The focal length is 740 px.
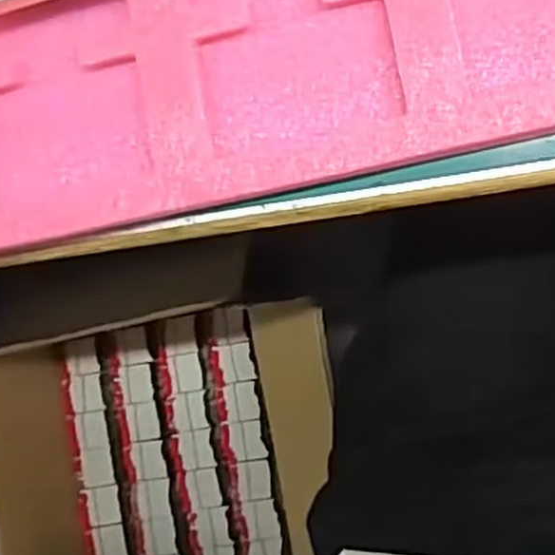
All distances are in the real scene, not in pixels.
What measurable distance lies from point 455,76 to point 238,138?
7.6 cm

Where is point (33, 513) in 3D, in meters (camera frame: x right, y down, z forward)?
(-0.287, 0.277, 0.945)

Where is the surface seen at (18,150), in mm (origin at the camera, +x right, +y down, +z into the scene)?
(-92, -46, 272)

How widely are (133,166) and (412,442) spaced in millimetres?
243

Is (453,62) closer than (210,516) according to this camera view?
Yes

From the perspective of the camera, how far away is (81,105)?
10.39 inches

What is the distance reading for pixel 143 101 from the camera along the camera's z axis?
25.4 centimetres

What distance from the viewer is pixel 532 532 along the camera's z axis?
356 mm

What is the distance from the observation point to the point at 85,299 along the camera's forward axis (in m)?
0.86

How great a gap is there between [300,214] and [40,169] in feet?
0.31

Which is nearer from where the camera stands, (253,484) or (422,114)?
(422,114)

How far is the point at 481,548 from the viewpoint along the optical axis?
14.16 inches

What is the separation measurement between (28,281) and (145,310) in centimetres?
14.7

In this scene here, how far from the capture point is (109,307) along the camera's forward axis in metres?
0.86

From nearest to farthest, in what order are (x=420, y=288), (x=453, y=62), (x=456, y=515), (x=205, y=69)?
(x=453, y=62) < (x=205, y=69) < (x=456, y=515) < (x=420, y=288)

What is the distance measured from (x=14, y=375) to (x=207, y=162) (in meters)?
0.77

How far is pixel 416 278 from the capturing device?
1.571 feet

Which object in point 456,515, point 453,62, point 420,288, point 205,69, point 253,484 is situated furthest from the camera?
point 253,484

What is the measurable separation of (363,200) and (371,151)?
2.2 cm

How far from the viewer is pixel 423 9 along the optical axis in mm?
228

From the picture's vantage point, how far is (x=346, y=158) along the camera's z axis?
23.5 cm

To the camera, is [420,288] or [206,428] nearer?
[420,288]

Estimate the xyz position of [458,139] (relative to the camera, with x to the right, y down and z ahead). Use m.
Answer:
(0.057, -0.043, 0.226)
